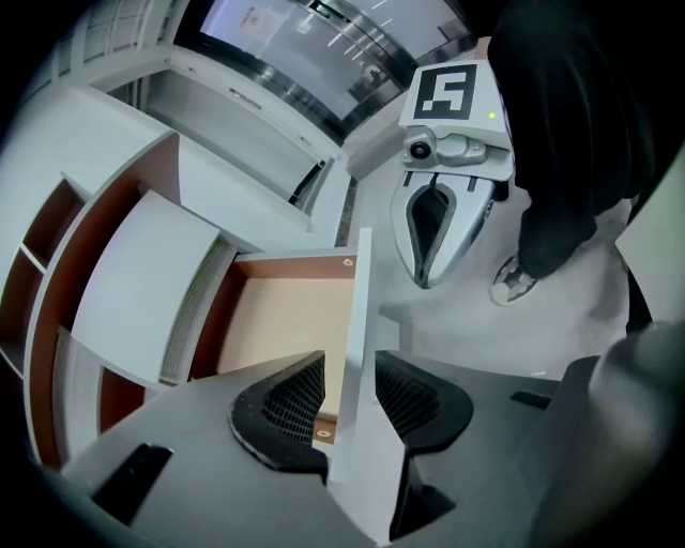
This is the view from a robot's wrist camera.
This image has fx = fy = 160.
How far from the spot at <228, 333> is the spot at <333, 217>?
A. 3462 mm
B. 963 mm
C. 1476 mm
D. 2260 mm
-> B.
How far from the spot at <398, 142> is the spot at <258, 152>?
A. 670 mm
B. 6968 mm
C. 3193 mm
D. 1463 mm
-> D.
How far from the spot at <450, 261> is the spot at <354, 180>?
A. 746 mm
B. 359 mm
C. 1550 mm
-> C.
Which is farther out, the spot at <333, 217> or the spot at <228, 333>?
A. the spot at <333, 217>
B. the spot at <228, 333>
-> A.
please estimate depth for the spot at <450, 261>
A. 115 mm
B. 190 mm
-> A.
